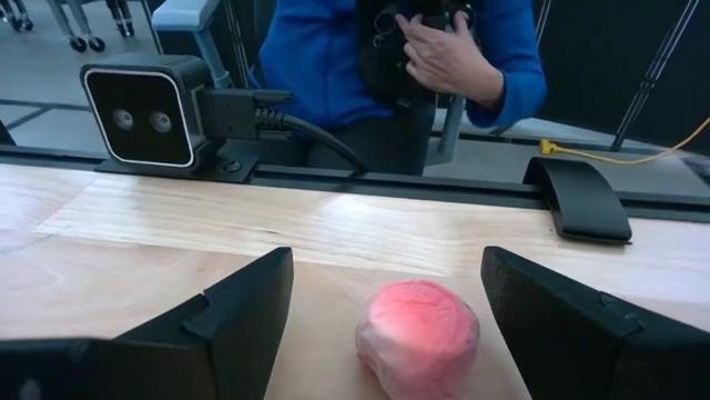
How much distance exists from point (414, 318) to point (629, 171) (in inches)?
79.13

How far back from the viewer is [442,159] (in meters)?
0.903

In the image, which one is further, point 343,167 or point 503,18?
point 503,18

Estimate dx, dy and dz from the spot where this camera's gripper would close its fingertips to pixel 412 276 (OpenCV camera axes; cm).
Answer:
(0.9, 0.6, 1.7)

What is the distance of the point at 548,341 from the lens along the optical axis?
7.6 cm

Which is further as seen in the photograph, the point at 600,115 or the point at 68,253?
the point at 600,115

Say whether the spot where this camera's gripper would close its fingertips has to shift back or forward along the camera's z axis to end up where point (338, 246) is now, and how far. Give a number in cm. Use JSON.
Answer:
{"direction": "forward", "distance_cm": 2.9}

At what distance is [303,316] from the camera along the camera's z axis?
114 mm

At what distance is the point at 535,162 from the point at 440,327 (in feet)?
0.421

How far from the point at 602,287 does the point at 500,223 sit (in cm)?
4.1

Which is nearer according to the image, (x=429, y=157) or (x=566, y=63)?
(x=429, y=157)

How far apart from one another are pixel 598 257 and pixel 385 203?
0.084 m

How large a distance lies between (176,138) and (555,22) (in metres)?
1.973

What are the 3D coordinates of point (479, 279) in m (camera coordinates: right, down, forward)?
(0.042, 0.026, 0.125)

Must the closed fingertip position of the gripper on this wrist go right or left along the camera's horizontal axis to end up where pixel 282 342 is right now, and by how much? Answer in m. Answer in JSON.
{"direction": "left", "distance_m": 0.033}

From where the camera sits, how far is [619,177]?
5.302ft

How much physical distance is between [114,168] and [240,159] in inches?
2.50

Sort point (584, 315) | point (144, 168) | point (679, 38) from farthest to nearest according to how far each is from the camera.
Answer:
point (679, 38)
point (144, 168)
point (584, 315)

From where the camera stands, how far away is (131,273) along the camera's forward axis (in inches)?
5.01

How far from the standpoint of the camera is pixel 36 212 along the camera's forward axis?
6.10 inches

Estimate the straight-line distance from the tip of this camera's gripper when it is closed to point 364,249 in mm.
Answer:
28

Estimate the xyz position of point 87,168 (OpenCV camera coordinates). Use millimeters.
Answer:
(-140, -18, 184)

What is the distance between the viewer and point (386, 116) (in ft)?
2.208

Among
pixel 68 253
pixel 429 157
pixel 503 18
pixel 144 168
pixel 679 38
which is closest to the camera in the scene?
pixel 68 253

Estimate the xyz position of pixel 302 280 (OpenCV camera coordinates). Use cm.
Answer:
(-1.9, 2.7, 12.5)

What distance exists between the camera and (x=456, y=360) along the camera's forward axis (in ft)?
0.258

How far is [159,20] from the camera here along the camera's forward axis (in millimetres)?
688
